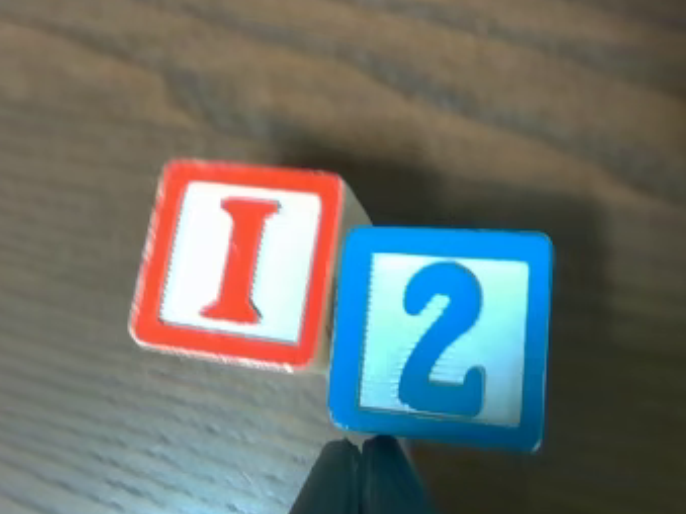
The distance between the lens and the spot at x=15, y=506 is 13 cm.
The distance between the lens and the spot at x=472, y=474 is 12 cm.
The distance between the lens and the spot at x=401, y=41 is 13 cm.
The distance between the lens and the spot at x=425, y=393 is 9 cm.
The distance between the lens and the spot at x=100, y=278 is 14 cm.
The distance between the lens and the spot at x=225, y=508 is 12 cm.
